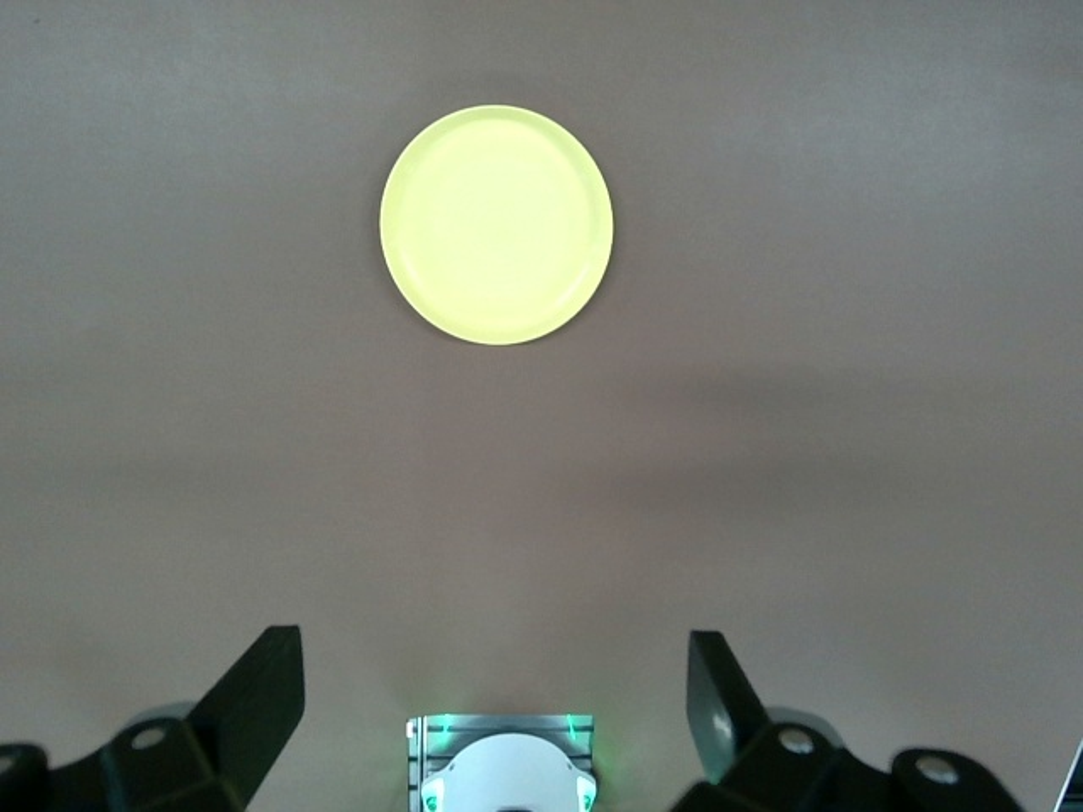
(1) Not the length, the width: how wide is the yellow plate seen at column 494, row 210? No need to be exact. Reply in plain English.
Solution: Edge to edge, the yellow plate seen at column 494, row 210 spans 18 centimeters.
